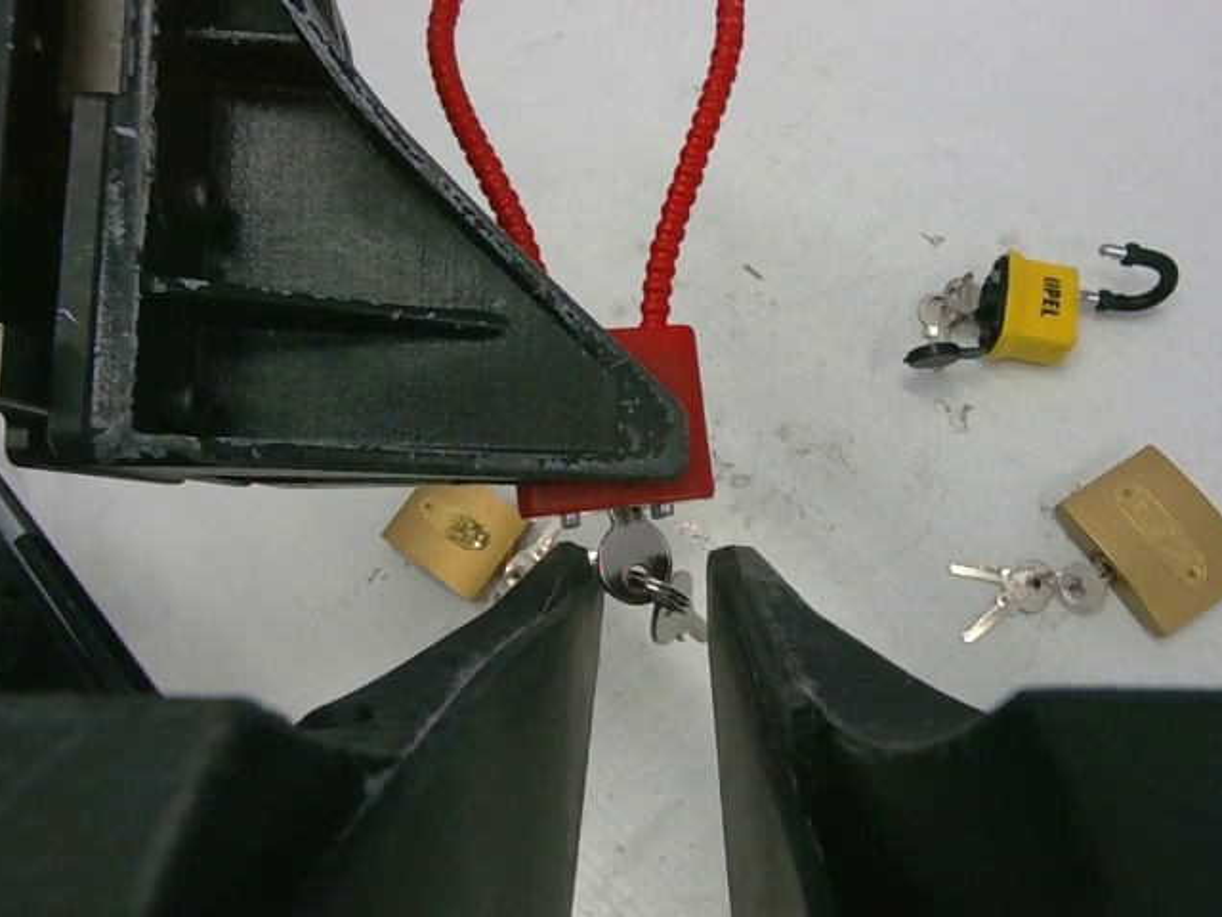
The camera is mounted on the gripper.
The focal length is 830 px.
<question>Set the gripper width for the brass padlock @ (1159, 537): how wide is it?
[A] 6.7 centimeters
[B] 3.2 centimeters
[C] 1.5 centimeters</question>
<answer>A</answer>
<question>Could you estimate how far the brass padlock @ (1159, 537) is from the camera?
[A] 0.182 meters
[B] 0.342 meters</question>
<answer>B</answer>
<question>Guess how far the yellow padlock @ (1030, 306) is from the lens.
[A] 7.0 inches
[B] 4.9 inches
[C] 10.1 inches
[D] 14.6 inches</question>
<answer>D</answer>
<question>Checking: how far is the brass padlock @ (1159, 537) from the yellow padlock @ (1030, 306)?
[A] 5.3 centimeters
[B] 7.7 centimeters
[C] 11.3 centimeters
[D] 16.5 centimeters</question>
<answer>C</answer>
